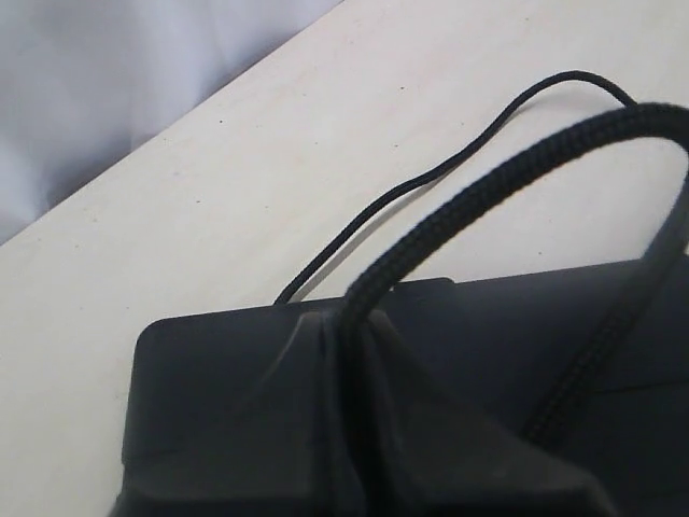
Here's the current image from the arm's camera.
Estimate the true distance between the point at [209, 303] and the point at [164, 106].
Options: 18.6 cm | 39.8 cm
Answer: 18.6 cm
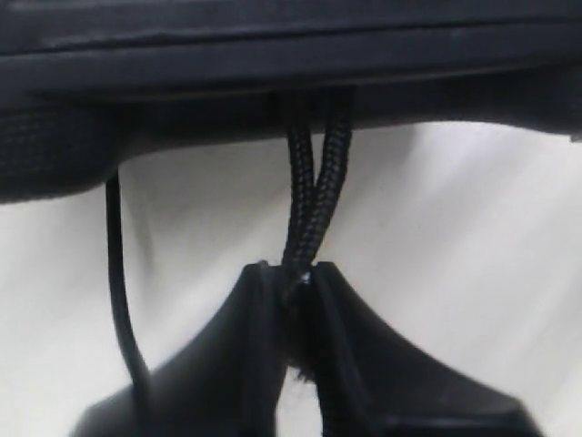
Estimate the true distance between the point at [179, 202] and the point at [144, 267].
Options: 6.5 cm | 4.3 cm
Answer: 4.3 cm
